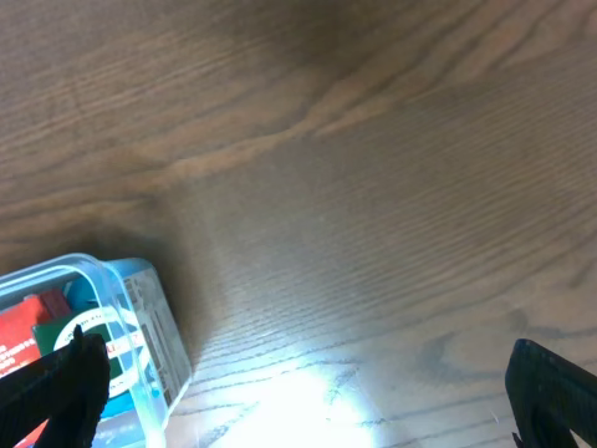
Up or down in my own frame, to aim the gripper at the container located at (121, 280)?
down

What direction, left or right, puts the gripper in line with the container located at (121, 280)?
left

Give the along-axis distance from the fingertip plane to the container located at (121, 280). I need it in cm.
14.2

